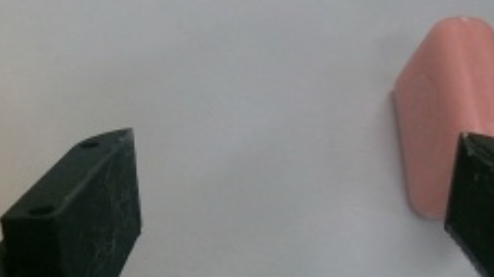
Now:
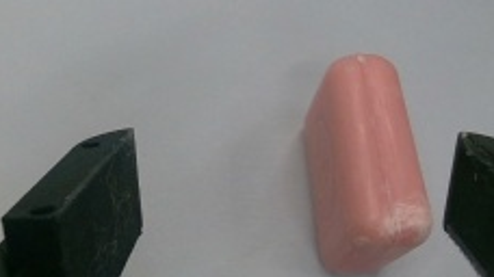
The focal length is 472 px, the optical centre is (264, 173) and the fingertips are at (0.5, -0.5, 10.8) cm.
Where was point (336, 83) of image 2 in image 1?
[441, 39]
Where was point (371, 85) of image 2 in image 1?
[474, 42]
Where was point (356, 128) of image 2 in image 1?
[462, 77]
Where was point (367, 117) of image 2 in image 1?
[471, 69]
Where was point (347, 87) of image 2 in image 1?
[452, 43]
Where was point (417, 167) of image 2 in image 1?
out of view
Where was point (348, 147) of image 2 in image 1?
[454, 92]
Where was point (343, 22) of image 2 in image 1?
[426, 4]
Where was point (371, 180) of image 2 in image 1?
[478, 119]
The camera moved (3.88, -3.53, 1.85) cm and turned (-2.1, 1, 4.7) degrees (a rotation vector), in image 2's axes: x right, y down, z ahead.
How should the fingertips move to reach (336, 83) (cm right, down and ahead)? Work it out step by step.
Match in image 1: (441, 39)
Lens distortion: small
Without the rotation = (441, 39) rotated by (2.1, -1, -4.7) degrees = (421, 7)
Disparity in x = 421 − 336 = 85 px
Pixels from centre = 421 − 264 = 157 px
Depth = (focal length × move right − pixels from centre × move ahead) / disparity = (472 × 3.88 − 157 × 1.85) / 85 = (1831.36 − 290.45) / 85 = 1540.91 / 85 = 18.1 cm
Right of the camera = (x − centre x) × depth / focal length = (336 − 264) × 18.1 / 472 = 2.8 cm
Down from the camera = (y − centre y) × depth / focal length = (83 − 173) × 18.1 / 472 = -3.5 cm
Offset = (right, down, depth) − fingertips = (2.8, -3.5, 18.1) − (0.5, -0.5, 10.8) = (2.3, -3.0, 7.3) cm
Between the fingers? no
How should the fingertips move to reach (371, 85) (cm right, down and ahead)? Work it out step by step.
Match in image 1: (474, 42)
Lens distortion: small
Without the rotation = (474, 42) rotated by (2.1, -1, -4.7) degrees = (454, 8)
Disparity in x = 454 − 371 = 83 px
Pixels from centre = 454 − 264 = 190 px
Depth = (focal length × move right − pixels from centre × move ahead) / disparity = (472 × 3.88 − 190 × 1.85) / 83 = (1831.36 − 351.5) / 83 = 1479.86 / 83 = 17.8 cm
Right of the camera = (x − centre x) × depth / focal length = (371 − 264) × 17.8 / 472 = 4.0 cm
Down from the camera = (y − centre y) × depth / focal length = (85 − 173) × 17.8 / 472 = -3.3 cm
Offset = (right, down, depth) − fingertips = (4.0, -3.3, 17.8) − (0.5, -0.5, 10.8) = (3.5, -2.8, 7.0) cm
Between the fingers? no
